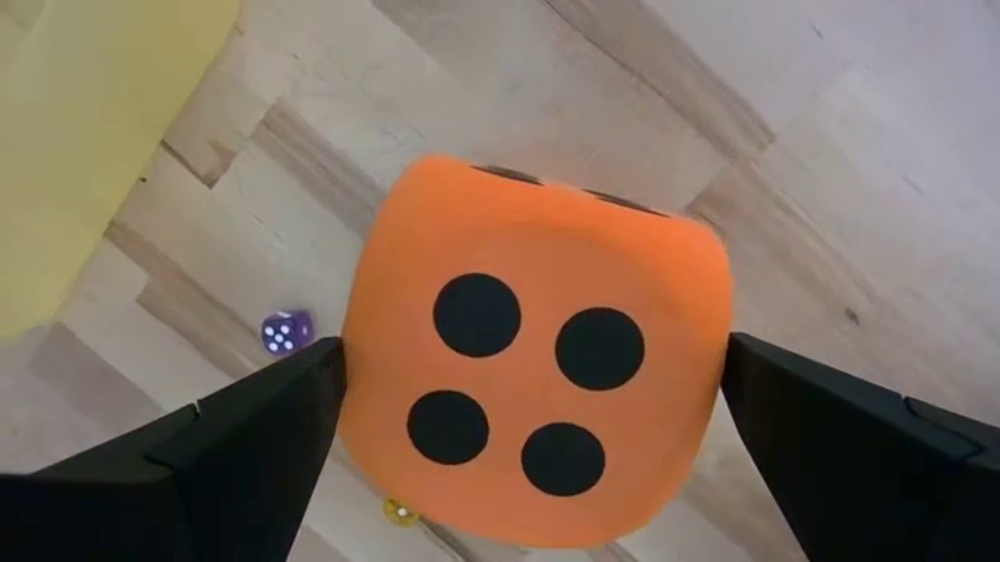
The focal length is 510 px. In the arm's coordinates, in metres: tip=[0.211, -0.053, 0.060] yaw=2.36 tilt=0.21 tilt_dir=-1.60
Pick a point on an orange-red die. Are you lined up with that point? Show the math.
Orange-red die: at (539, 311)
Where the gripper would land: (542, 367)
Error right in the image ≈ -0.001 m
Error up in the image ≈ 0.013 m
Image right, in the arm's axes = (cos(yaw), sin(yaw)) = (cos(2.36), sin(2.36)) = (-0.710, 0.704)
Image up, in the arm's axes = (-sin(yaw), cos(yaw)) = (-0.704, -0.710)
Move = error right · image right + error up · image up = -0.001 · (-0.710, 0.704) + 0.013 · (-0.704, -0.710) = (-0.008, -0.010) m
New position = tip + move = (0.211, -0.053) + (-0.008, -0.010) = (0.203, -0.063) m
Length of the move = √((-0.008)² + (-0.010)²) = 0.013 m
Lined up (within 0.02 m)? 0.013 < 0.02, so yes
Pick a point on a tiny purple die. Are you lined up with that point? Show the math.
Tiny purple die: at (286, 327)
Where the gripper would land: (542, 367)
Error right in the image ≈ -0.093 m
Error up in the image ≈ -0.014 m (measured parallel to the ground, though from here the point appears above the landing spot)
Image right, in the arm's axes = (cos(yaw), sin(yaw)) = (cos(2.36), sin(2.36)) = (-0.710, 0.704)
Image up, in the arm's axes = (-sin(yaw), cos(yaw)) = (-0.704, -0.710)
Move = error right · image right + error up · image up = -0.093 · (-0.710, 0.704) + (-0.014) · (-0.704, -0.710) = (0.076, -0.056) m
New position = tip + move = (0.211, -0.053) + (0.076, -0.056) = (0.287, -0.109) m
Length of the move = √(0.076² + (-0.056)²) = 0.094 m
Lined up (within 0.02 m)? 0.094 ≥ 0.02, so no
